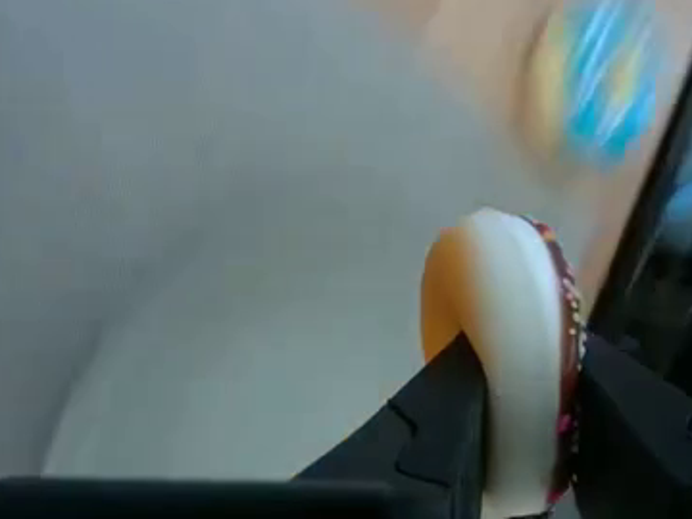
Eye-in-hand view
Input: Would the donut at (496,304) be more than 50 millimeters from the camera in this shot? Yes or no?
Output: yes
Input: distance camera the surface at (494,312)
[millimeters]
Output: 86 millimeters
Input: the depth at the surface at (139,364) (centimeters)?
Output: 21.4 centimeters
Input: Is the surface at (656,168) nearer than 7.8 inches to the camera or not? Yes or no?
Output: no
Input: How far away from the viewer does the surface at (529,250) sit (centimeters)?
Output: 8.9 centimeters
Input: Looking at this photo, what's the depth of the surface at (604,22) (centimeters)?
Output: 27.6 centimeters
